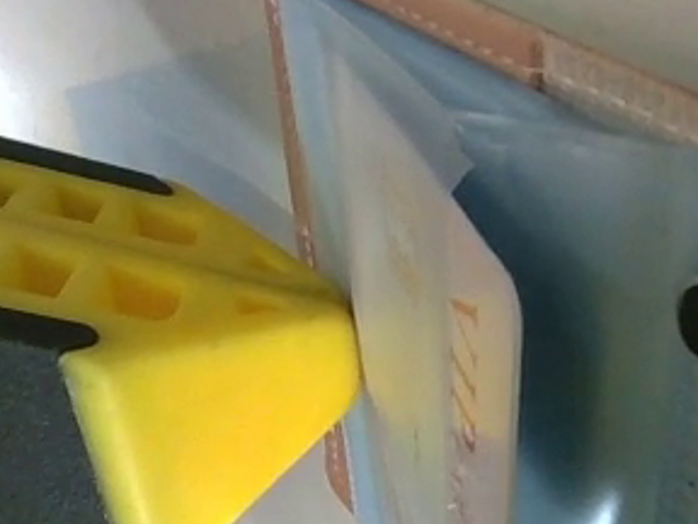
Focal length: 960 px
[request] Which is closest to the camera between the surface at (551, 522) and the surface at (338, 321)?
[reply] The surface at (551, 522)
[request] How far from the camera would you say the surface at (481, 481) is in meters?
[reply] 0.088 meters
[request] Does the surface at (313, 488) fall at a range of less than 0.09 meters from the camera? (Y/N)
[reply] N
[request] From this vantage point, how far off is the surface at (56, 32) in meters?
[reply] 0.220 meters
[request] Between the surface at (338, 321) and the surface at (313, 488), how far is it in meters?
[reply] 0.081 meters
[request] Is the surface at (54, 183) more remote from the camera than the surface at (408, 277)? (Y/N)
[reply] Y
[request] Could you work out the distance between the surface at (54, 183) and the surface at (56, 32) in meters?
[reply] 0.090 meters
